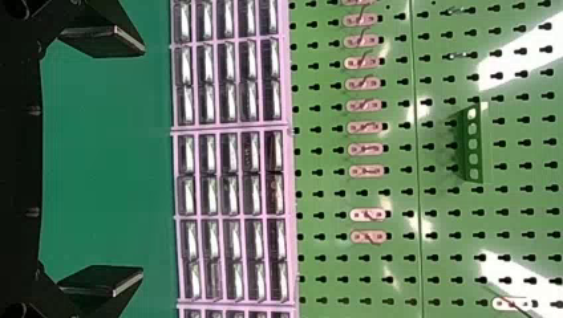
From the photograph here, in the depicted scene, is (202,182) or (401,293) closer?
(202,182)

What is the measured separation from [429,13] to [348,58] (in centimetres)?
20.3

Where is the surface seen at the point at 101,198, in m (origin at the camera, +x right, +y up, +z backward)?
(-0.235, -0.047, -0.369)

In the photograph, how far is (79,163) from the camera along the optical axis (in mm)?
335

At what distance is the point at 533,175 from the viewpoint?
1.993 ft

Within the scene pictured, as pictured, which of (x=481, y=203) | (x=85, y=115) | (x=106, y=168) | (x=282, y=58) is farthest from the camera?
(x=481, y=203)

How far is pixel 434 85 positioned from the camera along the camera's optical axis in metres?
0.635

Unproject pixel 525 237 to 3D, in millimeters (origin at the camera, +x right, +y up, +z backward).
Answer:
(519, -164, -608)

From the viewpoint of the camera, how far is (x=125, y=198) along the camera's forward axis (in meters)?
0.416

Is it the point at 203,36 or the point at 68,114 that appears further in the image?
the point at 203,36

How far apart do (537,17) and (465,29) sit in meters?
0.144

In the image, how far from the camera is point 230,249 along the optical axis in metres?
0.541

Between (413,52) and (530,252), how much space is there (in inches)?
19.74

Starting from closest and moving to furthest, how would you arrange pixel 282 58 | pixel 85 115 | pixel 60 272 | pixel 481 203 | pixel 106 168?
1. pixel 60 272
2. pixel 85 115
3. pixel 106 168
4. pixel 282 58
5. pixel 481 203

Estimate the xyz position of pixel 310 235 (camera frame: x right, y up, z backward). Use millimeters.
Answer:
(63, -172, -668)

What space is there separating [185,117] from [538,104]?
0.737 m

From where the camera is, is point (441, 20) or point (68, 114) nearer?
point (68, 114)

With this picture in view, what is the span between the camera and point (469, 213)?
623 millimetres

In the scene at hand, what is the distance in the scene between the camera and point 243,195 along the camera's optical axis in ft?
1.736

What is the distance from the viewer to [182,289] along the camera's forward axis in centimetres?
54.5

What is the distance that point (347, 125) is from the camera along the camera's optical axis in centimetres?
65.9

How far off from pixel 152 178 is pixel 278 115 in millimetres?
244

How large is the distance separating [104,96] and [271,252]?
368 mm
